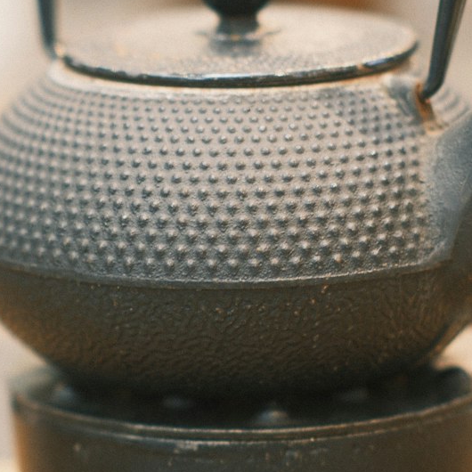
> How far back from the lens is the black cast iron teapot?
Close to 24.5in.
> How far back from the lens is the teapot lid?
Close to 26.1in.
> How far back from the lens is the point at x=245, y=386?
Close to 25.0in.
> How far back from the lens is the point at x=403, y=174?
Close to 24.8in.
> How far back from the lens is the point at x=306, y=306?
Close to 24.4in.
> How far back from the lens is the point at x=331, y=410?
Close to 25.3in.
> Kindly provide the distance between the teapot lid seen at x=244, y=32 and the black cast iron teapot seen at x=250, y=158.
Around 2.1in, point to point.
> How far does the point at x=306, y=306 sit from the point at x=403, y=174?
Estimated: 1.6in.
